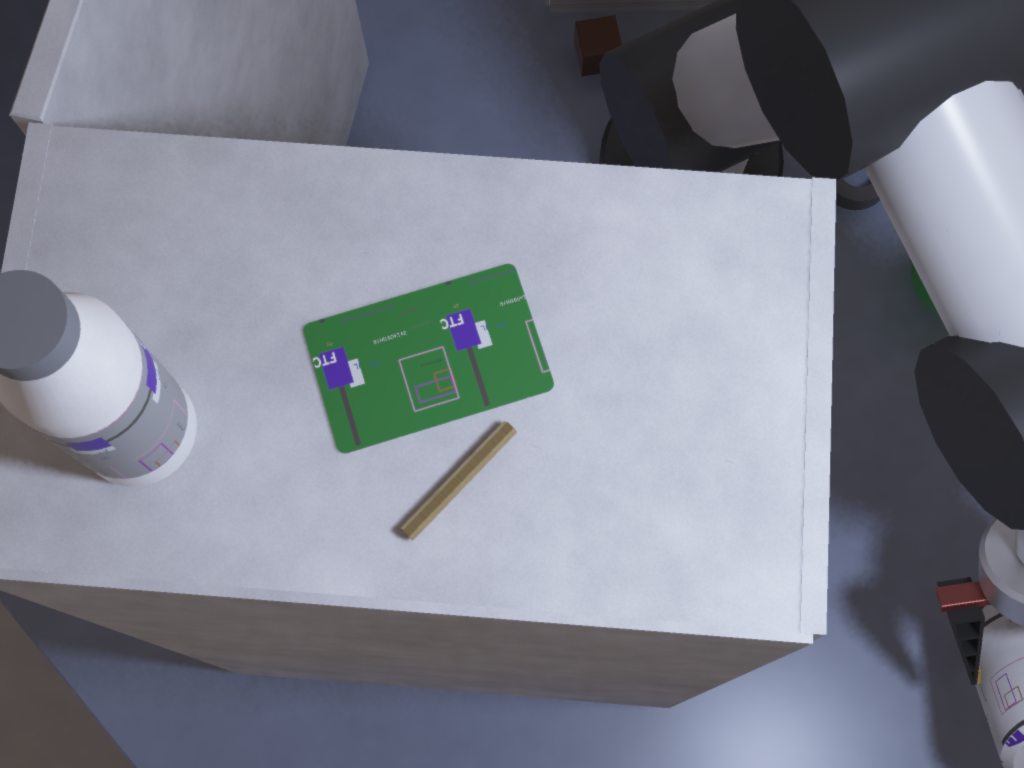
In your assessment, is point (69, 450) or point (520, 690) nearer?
point (69, 450)

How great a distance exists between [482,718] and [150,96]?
20.98 inches

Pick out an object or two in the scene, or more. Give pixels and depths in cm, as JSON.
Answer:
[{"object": "cube", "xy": [595, 42], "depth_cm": 113.7}]

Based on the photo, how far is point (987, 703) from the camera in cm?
91.1

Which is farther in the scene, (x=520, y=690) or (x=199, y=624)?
(x=520, y=690)

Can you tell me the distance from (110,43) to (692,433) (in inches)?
12.22

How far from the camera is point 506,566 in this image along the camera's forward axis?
1.732 feet

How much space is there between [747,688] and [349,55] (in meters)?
0.558

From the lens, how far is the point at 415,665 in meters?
0.806

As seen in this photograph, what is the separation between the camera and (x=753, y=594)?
0.525m

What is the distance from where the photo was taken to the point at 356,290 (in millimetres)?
557

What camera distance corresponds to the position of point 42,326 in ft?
1.350

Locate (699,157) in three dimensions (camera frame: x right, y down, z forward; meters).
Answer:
(0.126, -0.153, 0.965)

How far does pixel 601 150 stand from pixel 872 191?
214mm

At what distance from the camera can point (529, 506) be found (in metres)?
0.534

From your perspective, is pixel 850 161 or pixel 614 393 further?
pixel 850 161

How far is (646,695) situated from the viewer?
2.970 feet

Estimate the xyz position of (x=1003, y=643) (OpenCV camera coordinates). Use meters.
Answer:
(0.313, 0.165, 0.912)
